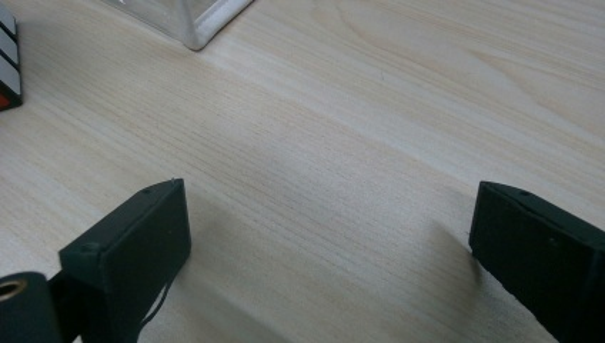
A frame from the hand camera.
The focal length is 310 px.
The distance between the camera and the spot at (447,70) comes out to 13.8 cm.
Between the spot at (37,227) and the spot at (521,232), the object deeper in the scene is the spot at (37,227).
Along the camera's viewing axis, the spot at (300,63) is 13.8 cm out.
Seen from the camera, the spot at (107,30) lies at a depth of 14.5 cm.
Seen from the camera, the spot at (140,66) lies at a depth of 13.4 cm.
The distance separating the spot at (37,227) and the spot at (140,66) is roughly 7.4 cm.
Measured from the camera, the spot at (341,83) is 13.3 cm away.
